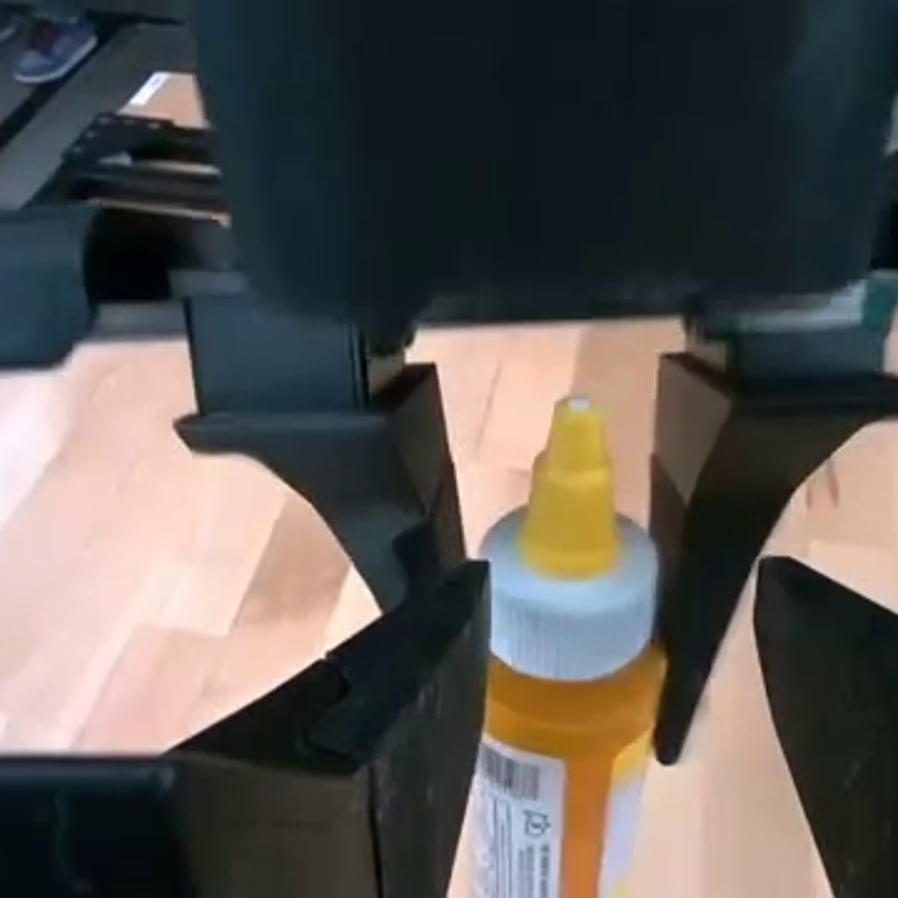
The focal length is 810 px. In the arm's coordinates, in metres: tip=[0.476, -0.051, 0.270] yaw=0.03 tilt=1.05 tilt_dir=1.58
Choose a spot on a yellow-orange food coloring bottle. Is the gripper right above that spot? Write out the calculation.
Yellow-orange food coloring bottle: pixel (557, 712)
Spot straight below the gripper: (633, 598)
Offset right in the image: about -0.010 m
Offset up in the image: about -0.006 m
Image right, in the arm's axes = (cos(yaw), sin(yaw)) = (cos(0.03), sin(0.03)) = (1.000, 0.030)
Image up, in the arm's axes = (-sin(yaw), cos(yaw)) = (-0.030, 1.000)
Move = offset right * image right + offset up * image up = -0.010 * (1.000, 0.030) + (-0.006) * (-0.030, 1.000) = (-0.010, -0.006) m
Goal = tip + move = (0.476, -0.051) + (-0.010, -0.006) = (0.466, -0.057) m
Distance to move = sqrt((-0.010)^2 + (-0.006)^2) = 0.012 m
Lined up (within 0.02 m)? 0.012 < 0.02, so yes
